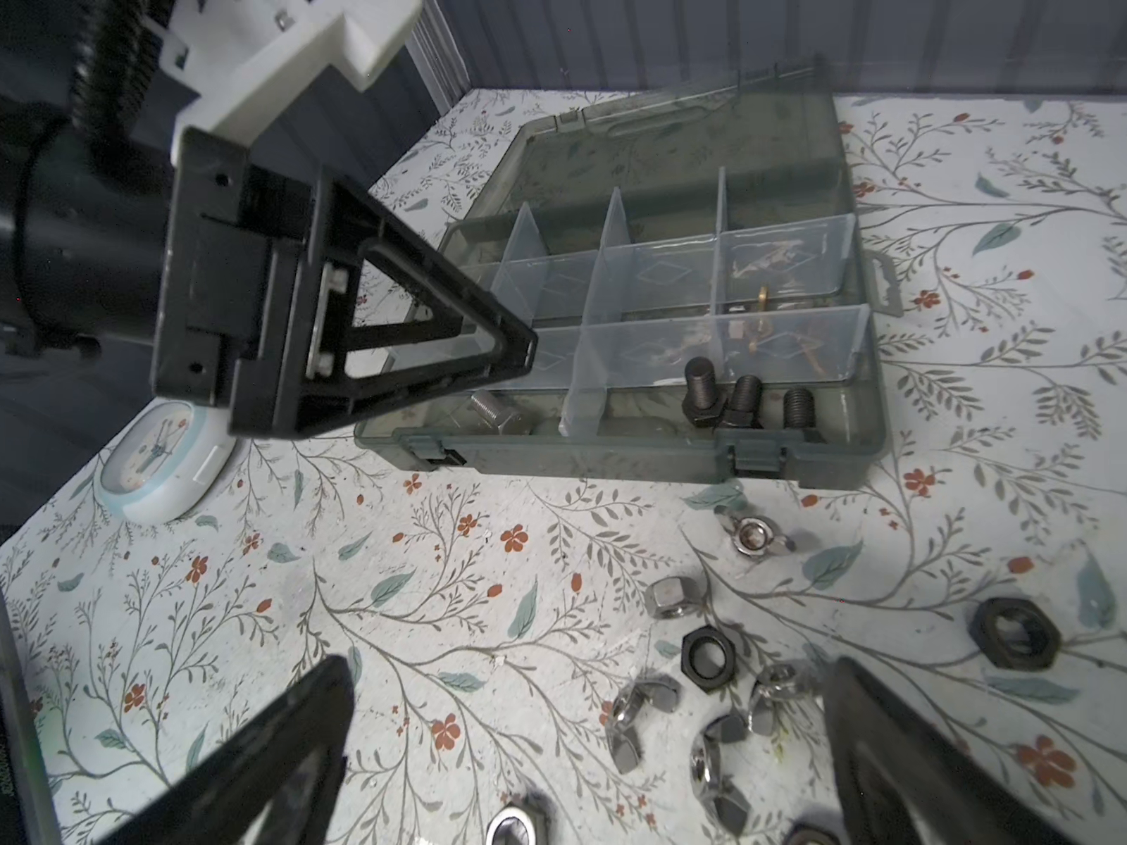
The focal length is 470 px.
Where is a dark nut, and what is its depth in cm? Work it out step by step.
Location: (1016, 630)
Edge pixels: (989, 660), (1040, 609)
Span in pixels = √((1040 − 989)² + (660 − 609)²) = 72 px
Real span ≈ 2.7 cm
Depth = focal length × real span ÷ span in pixels = 470 × 2.7 ÷ 72 = 17.6 cm
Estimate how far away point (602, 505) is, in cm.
27.9
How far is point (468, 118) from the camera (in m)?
0.61
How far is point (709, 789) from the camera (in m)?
0.18
